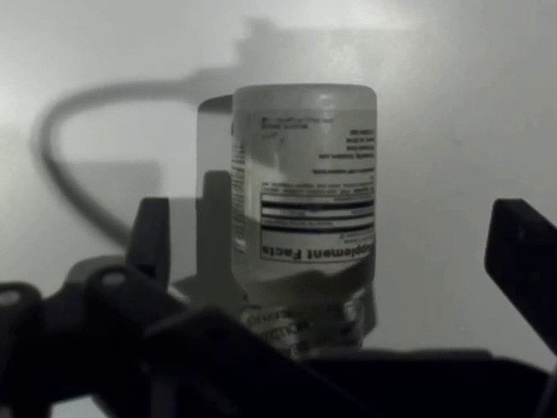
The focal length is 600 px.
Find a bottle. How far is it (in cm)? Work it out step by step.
Pixel: (305, 166)
Opposite edges: (231, 218), (375, 218)
Size in pixels = 375 - 231 = 144 px
True size ~ 4.5 cm
Depth = focal length * true size / size in pixels = 600 * 4.5 / 144 = 18.8 cm
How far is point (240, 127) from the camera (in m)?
0.187
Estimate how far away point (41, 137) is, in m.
0.213
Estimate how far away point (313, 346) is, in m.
0.184
